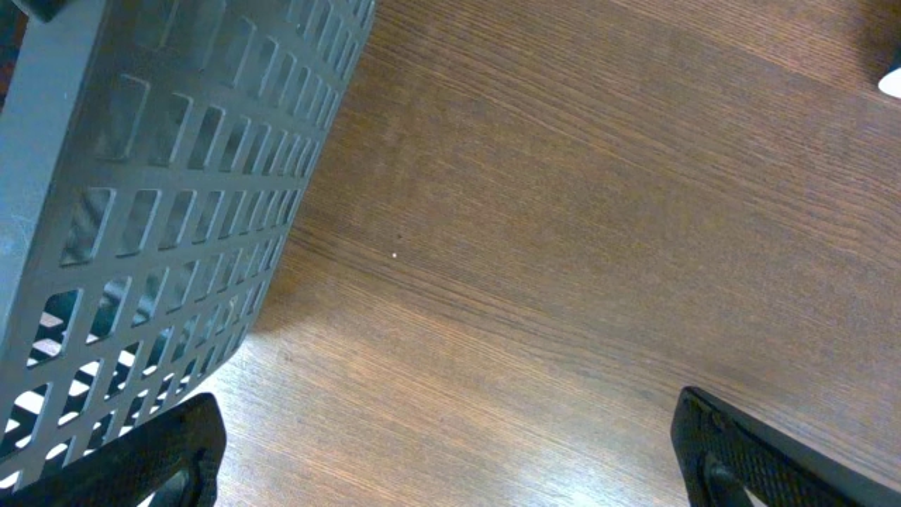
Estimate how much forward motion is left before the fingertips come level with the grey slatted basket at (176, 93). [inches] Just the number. 4
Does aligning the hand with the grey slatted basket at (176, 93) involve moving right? no
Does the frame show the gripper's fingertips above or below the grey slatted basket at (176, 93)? below
